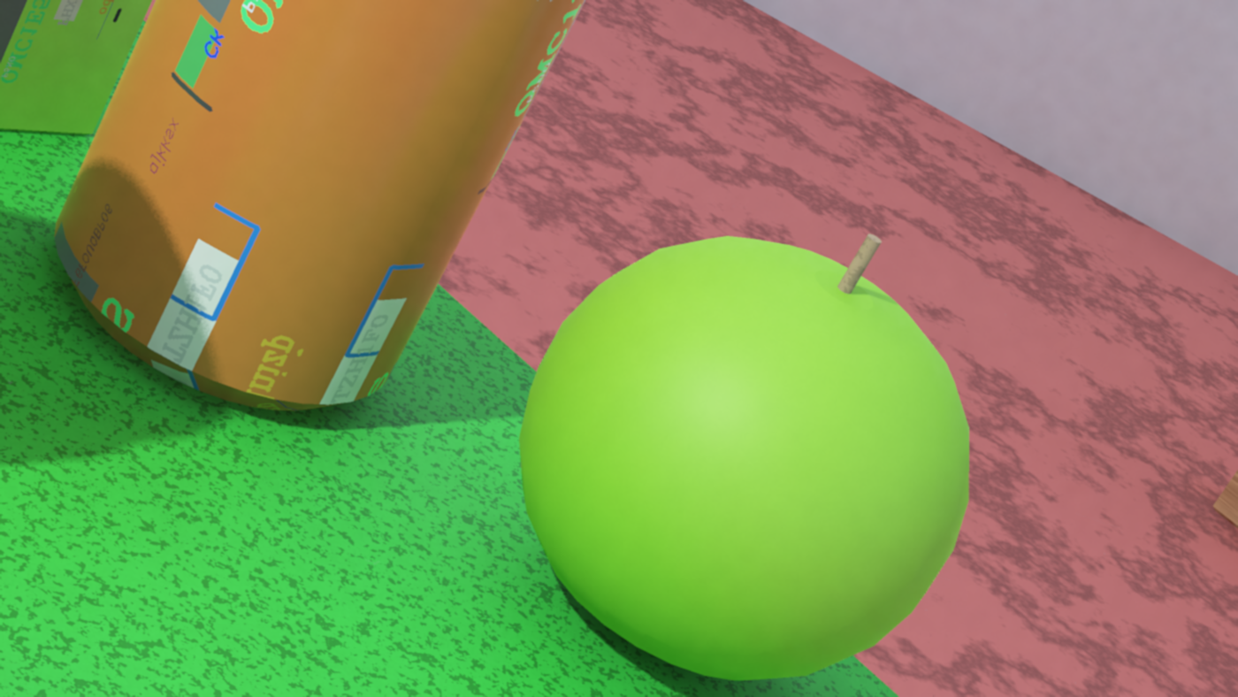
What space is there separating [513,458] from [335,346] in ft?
0.17

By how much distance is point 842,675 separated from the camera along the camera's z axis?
1.625 feet

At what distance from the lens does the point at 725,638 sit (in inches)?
17.39

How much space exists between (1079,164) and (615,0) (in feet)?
2.14

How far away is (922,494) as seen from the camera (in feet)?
1.45

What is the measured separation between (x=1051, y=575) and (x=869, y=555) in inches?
82.25

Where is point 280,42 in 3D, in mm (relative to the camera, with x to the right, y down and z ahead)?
(-53, -48, 441)

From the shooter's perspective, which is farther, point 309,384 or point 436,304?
point 436,304

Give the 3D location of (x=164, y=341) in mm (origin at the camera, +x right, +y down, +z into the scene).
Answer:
(-75, -1, 463)

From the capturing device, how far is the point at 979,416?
2.73 meters

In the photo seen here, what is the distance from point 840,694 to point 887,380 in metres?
0.07

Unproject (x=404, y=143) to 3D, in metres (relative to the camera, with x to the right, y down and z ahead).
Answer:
(-0.034, -0.033, 0.449)

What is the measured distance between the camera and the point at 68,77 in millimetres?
521

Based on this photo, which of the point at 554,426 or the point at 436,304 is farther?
the point at 436,304

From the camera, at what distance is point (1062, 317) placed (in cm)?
307.8

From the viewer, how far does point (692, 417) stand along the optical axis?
43.2cm

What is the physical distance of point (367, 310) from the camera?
0.47 metres

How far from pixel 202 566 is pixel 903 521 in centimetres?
10.9

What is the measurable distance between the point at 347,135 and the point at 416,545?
0.07 meters

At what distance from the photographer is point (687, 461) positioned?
43.1 centimetres
